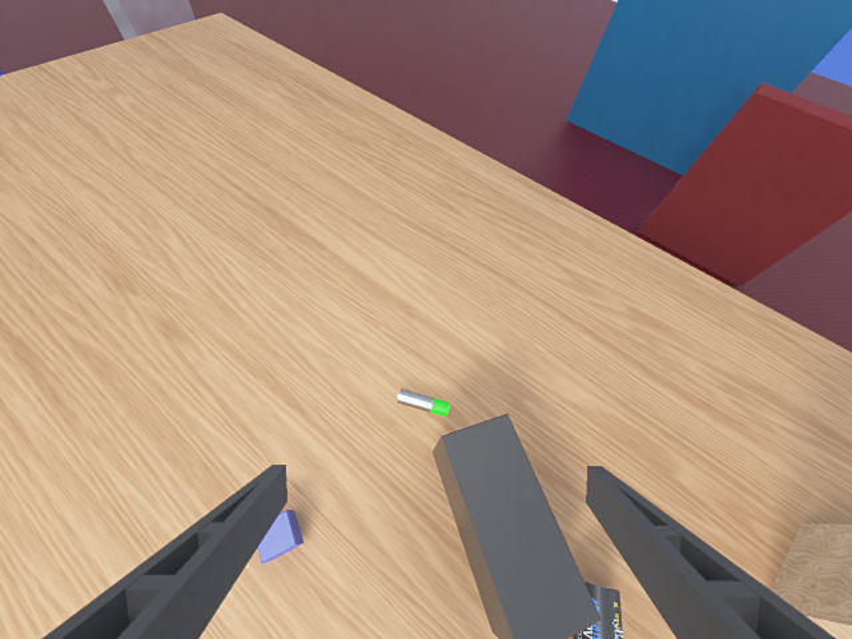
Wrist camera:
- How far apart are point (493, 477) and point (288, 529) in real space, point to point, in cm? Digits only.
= 15.8
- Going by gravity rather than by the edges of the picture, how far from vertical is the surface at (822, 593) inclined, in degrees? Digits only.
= 0
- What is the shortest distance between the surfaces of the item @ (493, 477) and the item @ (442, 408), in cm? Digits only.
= 2.5
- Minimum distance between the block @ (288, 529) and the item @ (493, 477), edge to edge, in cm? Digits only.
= 12.1
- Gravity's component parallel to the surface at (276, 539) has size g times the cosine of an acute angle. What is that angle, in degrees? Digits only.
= 90
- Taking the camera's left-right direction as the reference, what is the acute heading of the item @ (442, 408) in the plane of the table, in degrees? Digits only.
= 15
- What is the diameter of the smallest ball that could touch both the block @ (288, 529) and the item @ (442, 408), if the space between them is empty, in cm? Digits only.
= 12.2
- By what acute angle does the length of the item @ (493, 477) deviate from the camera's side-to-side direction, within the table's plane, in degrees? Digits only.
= 71
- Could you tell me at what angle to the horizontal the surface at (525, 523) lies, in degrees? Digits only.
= 0
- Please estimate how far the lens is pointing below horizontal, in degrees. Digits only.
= 59
